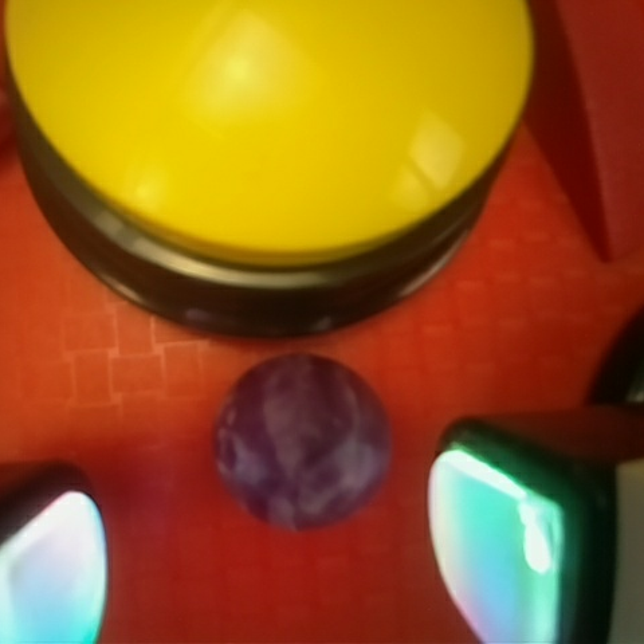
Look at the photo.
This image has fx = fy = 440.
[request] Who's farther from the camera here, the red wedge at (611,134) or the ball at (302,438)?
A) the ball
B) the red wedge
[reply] B) the red wedge
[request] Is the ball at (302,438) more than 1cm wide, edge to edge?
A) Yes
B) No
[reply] A) Yes
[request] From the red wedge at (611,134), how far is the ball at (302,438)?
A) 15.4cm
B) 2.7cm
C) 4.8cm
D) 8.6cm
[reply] D) 8.6cm
